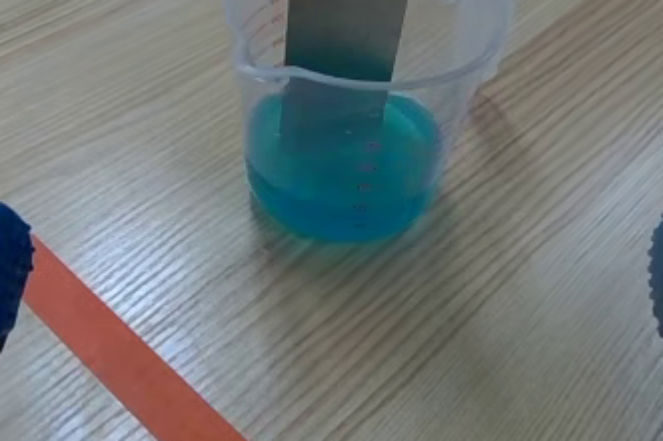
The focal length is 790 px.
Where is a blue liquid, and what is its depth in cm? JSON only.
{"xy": [356, 178], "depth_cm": 27.3}
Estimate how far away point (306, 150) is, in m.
0.27
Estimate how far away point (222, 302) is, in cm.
27.9
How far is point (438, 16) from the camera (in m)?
0.30
